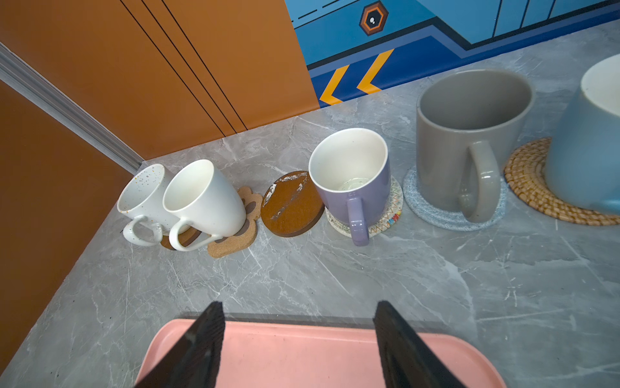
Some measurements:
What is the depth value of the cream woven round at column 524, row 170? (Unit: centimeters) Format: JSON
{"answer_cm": 24.6}
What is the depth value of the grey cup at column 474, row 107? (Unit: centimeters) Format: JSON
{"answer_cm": 21.4}
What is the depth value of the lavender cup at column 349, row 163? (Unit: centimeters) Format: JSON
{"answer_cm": 28.9}
